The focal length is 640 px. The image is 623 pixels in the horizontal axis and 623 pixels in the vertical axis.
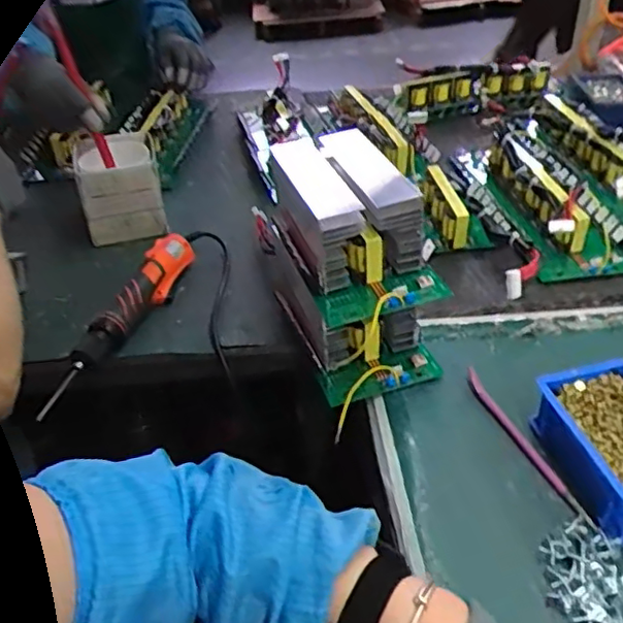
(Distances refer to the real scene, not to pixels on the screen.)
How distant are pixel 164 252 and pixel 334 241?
0.283 m

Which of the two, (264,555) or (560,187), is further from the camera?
(560,187)

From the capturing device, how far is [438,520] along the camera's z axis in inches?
20.67

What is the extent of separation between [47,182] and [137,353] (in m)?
0.478

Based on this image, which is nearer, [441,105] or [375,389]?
[375,389]

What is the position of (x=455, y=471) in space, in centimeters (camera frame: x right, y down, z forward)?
(12.6, 14.1, 55.9)

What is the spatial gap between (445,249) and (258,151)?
15.32 inches

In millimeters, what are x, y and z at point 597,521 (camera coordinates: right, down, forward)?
(233, 171, 520)

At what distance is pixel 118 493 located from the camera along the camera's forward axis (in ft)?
1.193

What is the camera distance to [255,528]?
386 mm

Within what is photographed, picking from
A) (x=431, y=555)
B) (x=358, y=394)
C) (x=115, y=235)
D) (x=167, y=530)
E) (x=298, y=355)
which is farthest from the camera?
(x=115, y=235)

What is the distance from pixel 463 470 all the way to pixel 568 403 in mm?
110

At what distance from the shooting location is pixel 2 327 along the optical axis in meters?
0.494

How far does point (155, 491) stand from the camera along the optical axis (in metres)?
0.379

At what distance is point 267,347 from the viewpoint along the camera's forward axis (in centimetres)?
70.4

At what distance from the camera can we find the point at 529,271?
2.227ft

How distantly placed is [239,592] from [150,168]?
1.856ft

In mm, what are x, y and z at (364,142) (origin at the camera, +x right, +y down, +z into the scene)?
(59, -187, 706)

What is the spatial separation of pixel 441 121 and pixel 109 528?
98.3 centimetres

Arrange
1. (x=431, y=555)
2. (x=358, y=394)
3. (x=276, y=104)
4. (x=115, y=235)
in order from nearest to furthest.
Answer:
(x=431, y=555) → (x=358, y=394) → (x=115, y=235) → (x=276, y=104)

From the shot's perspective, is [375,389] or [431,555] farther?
[375,389]

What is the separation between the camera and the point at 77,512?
33.7 cm

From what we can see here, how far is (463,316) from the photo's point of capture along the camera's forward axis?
2.380 ft
